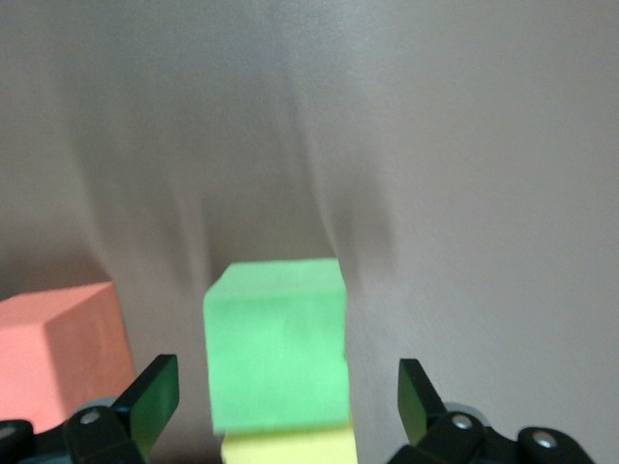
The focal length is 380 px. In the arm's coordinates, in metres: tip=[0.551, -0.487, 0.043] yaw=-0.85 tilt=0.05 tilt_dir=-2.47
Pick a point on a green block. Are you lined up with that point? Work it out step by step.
Green block: at (274, 313)
Spot straight below the gripper: (289, 377)
Offset right in the picture ≈ -0.004 m
Offset up in the picture ≈ 0.033 m
Picture right, in the arm's axes = (cos(yaw), sin(yaw)) = (cos(-0.85), sin(-0.85)) = (0.660, -0.751)
Picture up, in the arm's axes = (-sin(yaw), cos(yaw)) = (0.751, 0.660)
Move = offset right · picture right + offset up · picture up = -0.004 · (0.660, -0.751) + 0.033 · (0.751, 0.660) = (0.022, 0.025) m
Goal = tip + move = (0.551, -0.487) + (0.022, 0.025) = (0.573, -0.462) m
Distance to move = √(0.022² + 0.025²) = 0.033 m
Lined up (within 0.02 m)? 0.033 ≥ 0.02, so no
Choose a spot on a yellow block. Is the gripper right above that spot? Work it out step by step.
Yellow block: at (323, 445)
Spot straight below the gripper: (289, 377)
Offset right in the picture ≈ 0.014 m
Offset up in the picture ≈ -0.026 m
Picture right, in the arm's axes = (cos(yaw), sin(yaw)) = (cos(-0.85), sin(-0.85)) = (0.660, -0.751)
Picture up, in the arm's axes = (-sin(yaw), cos(yaw)) = (0.751, 0.660)
Move = offset right · picture right + offset up · picture up = 0.014 · (0.660, -0.751) + (-0.026) · (0.751, 0.660) = (-0.010, -0.028) m
Goal = tip + move = (0.551, -0.487) + (-0.010, -0.028) = (0.541, -0.515) m
Distance to move = √((-0.010)² + (-0.028)²) = 0.030 m
Lined up (within 0.02 m)? 0.030 ≥ 0.02, so no
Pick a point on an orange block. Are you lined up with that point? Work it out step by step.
Orange block: at (65, 353)
Spot straight below the gripper: (289, 377)
Offset right in the picture ≈ -0.100 m
Offset up in the picture ≈ 0.011 m
Picture right, in the arm's axes = (cos(yaw), sin(yaw)) = (cos(-0.85), sin(-0.85)) = (0.660, -0.751)
Picture up, in the arm's axes = (-sin(yaw), cos(yaw)) = (0.751, 0.660)
Move = offset right · picture right + offset up · picture up = -0.100 · (0.660, -0.751) + 0.011 · (0.751, 0.660) = (-0.058, 0.082) m
Goal = tip + move = (0.551, -0.487) + (-0.058, 0.082) = (0.493, -0.405) m
Distance to move = √((-0.058)² + 0.082²) = 0.100 m
Lined up (within 0.02 m)? 0.100 ≥ 0.02, so no
